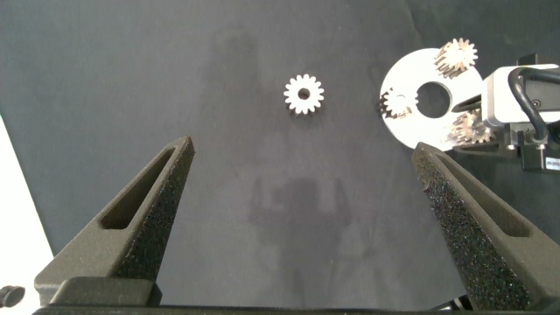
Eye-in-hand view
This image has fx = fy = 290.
[request] Sweeping the smaller gear @ (399, 100) farther from the silver gear @ (304, 92): fingers go on which side of the smaller gear @ (399, 100), right or left, in the camera view?
(A) right
(B) left
[reply] (B) left
[request] If the photo were rotated 180 degrees, which side of the silver gear @ (304, 92) would the smaller gear @ (399, 100) be on, right or left?
(A) right
(B) left
[reply] (B) left
